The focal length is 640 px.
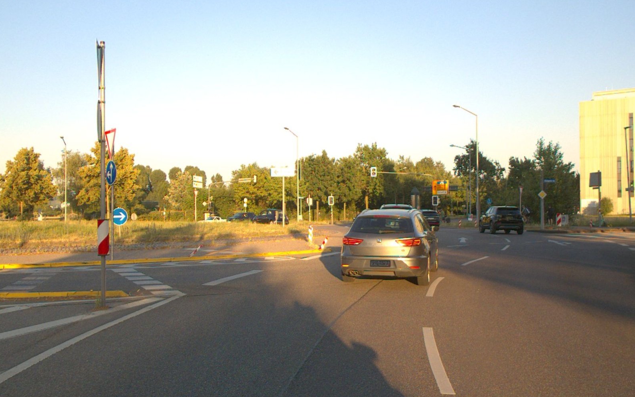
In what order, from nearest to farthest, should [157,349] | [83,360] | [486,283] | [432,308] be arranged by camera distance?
[83,360] → [157,349] → [432,308] → [486,283]

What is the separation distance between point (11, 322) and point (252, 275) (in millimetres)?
6174

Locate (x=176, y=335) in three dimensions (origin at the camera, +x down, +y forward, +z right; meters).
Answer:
(1.52, 7.41, -1.63)

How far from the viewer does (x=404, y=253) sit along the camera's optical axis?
460 inches

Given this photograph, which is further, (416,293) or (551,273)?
(551,273)

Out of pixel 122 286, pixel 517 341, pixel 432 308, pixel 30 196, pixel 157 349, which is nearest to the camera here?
pixel 157 349

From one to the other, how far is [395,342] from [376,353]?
23.9 inches

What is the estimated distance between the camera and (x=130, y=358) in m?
6.32

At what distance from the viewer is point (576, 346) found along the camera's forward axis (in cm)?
724

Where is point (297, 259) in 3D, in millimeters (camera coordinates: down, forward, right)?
(1565, 17313, -532)

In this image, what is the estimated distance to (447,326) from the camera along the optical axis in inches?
326

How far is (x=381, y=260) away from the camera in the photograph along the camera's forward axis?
38.1ft

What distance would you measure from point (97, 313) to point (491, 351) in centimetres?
517

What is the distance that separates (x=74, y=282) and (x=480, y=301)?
7307 millimetres

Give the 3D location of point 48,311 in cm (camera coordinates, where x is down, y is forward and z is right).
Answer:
(149, 880, -373)

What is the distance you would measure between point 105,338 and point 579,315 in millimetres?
6614

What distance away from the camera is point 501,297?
11.1 meters

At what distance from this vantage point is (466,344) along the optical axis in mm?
7323

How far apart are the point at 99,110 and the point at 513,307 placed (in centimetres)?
685

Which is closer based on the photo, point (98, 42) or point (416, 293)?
point (98, 42)

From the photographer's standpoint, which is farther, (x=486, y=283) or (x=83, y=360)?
(x=486, y=283)

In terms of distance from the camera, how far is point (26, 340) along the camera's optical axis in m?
6.92

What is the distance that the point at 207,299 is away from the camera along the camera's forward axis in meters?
10.1
